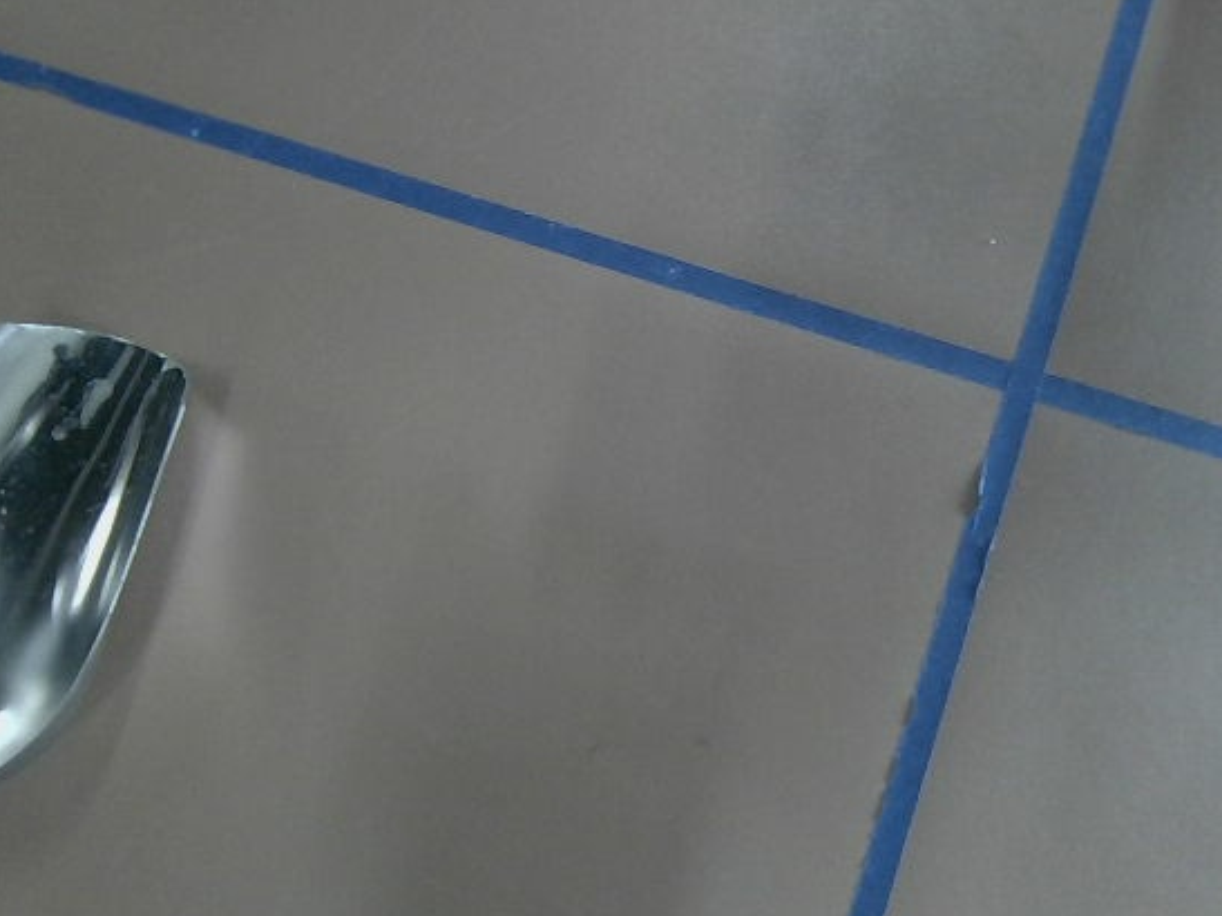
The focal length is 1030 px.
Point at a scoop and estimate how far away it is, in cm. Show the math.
Pixel: (65, 412)
Edge pixels: (70, 329), (70, 702)
Apparent size = 702 - 329 = 373 px
Physical size ≈ 11.7 cm
Distance from the camera = focal length · physical size / apparent size = 1030 · 11.7 / 373 = 32.3 cm
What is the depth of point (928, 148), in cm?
34.2
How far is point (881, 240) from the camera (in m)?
0.338
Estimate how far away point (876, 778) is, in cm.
31.4
